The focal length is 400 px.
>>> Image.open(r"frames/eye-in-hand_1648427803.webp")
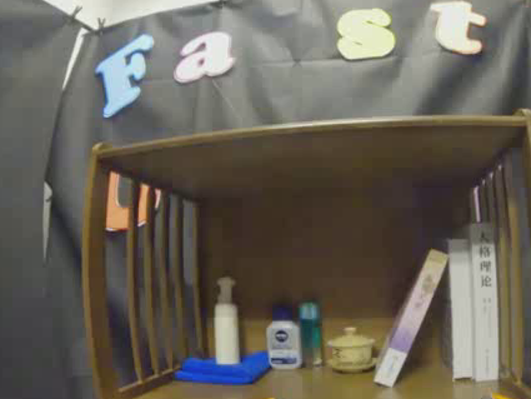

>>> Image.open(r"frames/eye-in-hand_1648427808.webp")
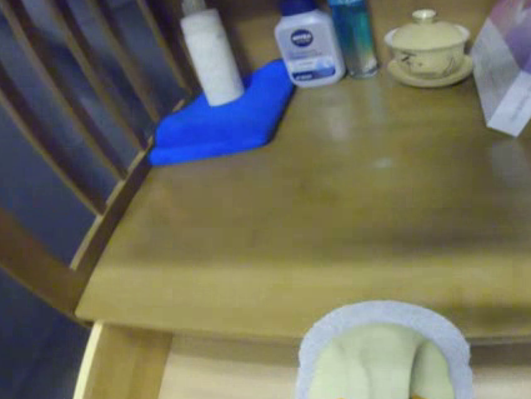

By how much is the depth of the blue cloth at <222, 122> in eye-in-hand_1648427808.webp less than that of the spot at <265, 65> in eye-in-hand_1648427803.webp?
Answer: 34.7 in
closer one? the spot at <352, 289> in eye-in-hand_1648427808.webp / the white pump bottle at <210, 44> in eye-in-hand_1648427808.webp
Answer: the spot at <352, 289> in eye-in-hand_1648427808.webp
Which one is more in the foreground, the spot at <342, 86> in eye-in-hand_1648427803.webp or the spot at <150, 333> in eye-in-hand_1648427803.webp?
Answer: the spot at <150, 333> in eye-in-hand_1648427803.webp
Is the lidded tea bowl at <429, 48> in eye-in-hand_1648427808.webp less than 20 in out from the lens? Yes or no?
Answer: yes
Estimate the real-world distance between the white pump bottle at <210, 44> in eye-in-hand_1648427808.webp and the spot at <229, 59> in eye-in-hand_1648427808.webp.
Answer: 1.3 in
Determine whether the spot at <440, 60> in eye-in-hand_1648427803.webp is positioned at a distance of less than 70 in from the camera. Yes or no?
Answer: yes
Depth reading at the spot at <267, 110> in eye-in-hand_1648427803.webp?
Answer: 48.3 in
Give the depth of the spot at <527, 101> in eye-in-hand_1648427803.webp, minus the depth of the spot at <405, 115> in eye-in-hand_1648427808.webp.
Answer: 25.9 in
